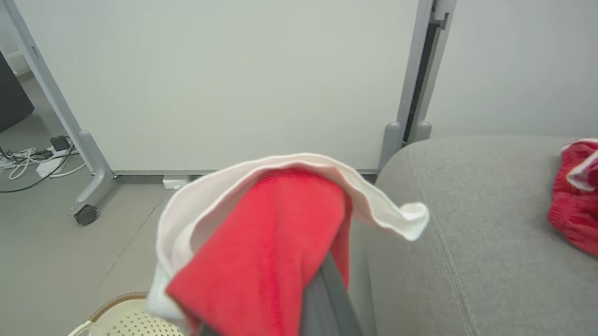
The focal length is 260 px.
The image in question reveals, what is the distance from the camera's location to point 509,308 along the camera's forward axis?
0.692 ft

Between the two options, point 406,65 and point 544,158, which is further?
point 406,65

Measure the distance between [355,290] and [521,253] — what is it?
400mm

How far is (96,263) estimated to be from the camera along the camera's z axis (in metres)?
0.647

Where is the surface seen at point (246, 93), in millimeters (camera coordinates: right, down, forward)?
(-140, -197, 674)

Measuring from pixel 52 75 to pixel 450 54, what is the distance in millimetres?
1043

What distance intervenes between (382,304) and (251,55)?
22.84 inches

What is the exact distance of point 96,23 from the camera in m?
0.576

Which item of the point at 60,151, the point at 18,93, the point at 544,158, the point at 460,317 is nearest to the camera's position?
the point at 460,317

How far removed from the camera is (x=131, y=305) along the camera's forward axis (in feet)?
1.375

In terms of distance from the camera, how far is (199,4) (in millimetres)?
552

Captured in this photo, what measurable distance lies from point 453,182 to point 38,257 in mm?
1027

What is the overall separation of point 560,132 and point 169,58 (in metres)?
1.053

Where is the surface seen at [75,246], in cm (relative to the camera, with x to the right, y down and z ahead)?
(-65.4, 23.2, 69.0)

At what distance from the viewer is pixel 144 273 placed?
2.039 ft

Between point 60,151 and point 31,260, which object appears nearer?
point 31,260

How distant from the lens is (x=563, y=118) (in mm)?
672

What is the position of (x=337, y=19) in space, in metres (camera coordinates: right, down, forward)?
(0.083, -0.326, 0.566)

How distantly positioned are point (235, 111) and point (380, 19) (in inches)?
16.44

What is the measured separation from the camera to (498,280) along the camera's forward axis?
0.230 meters

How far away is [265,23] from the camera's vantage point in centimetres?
57.2

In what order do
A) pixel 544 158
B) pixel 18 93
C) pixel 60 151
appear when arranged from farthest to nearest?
1. pixel 18 93
2. pixel 60 151
3. pixel 544 158

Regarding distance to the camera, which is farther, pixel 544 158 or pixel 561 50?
pixel 561 50
